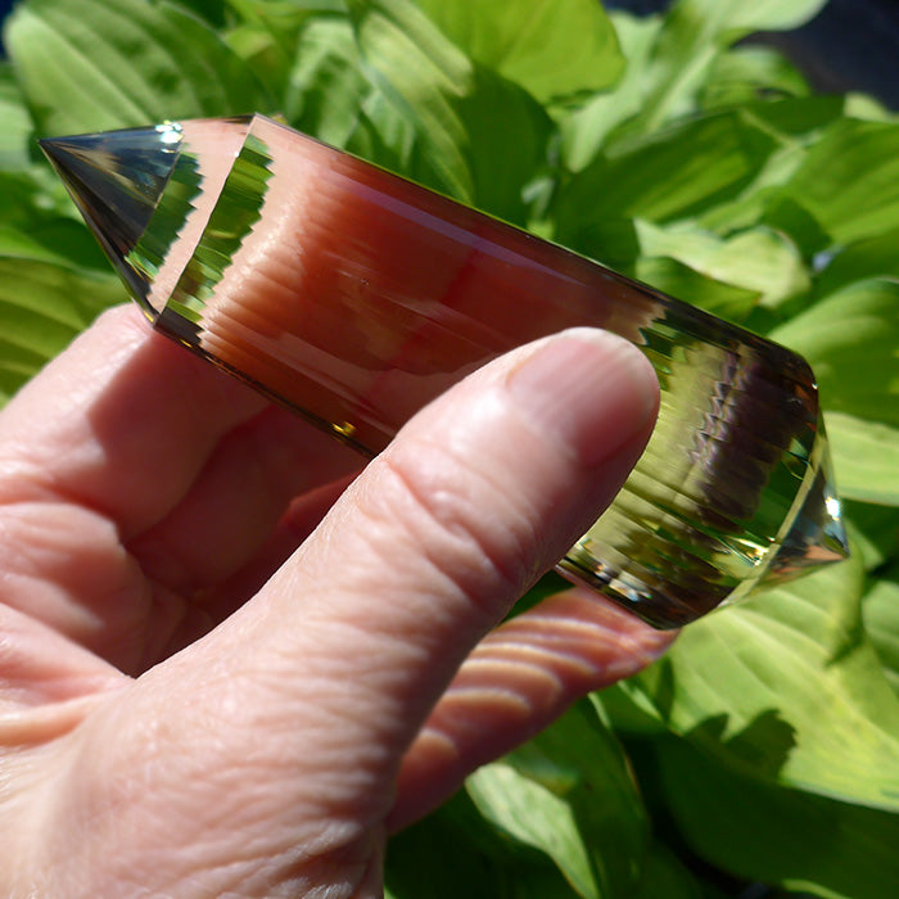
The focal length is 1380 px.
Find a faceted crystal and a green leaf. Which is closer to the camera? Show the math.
Faceted crystal: at (448, 308), depth ≈ 18.8 cm
Green leaf: at (662, 177), depth ≈ 27.8 cm
Compare the depths: 18.8 < 27.8
Closer to the camera: faceted crystal
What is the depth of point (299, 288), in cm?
19.3
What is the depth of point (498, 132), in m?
0.27
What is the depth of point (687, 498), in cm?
19.3
